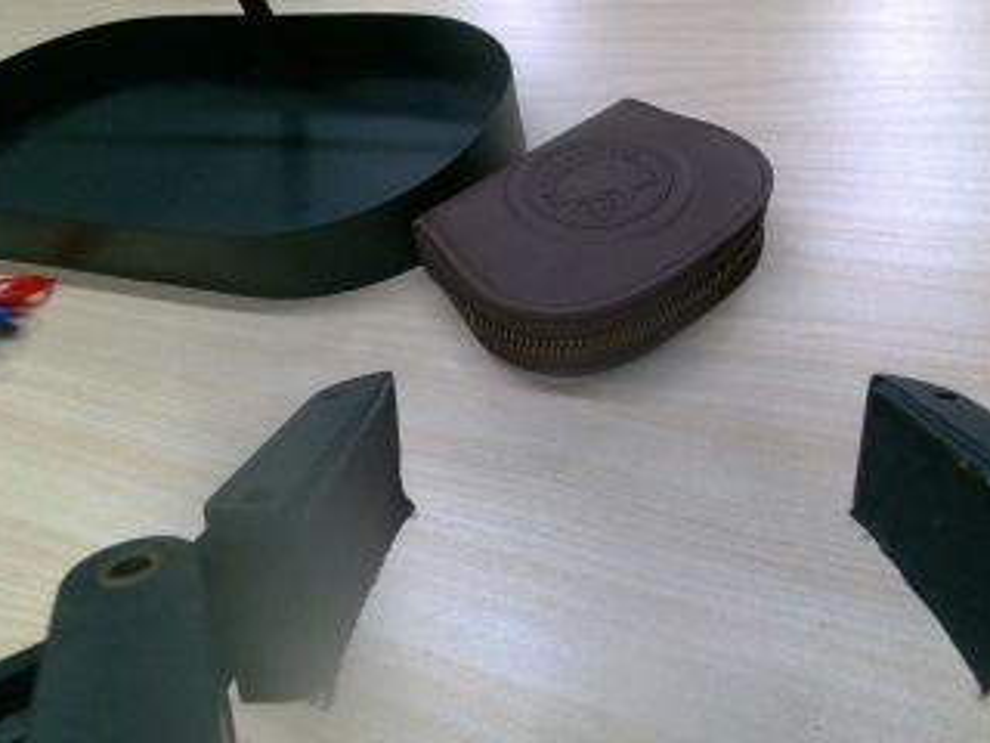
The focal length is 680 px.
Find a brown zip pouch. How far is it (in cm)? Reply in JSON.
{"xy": [589, 249], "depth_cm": 19.5}
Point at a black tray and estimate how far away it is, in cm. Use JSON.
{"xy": [215, 153], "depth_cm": 30.9}
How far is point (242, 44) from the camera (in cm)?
34.4
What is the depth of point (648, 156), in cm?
22.4
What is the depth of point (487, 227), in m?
0.206
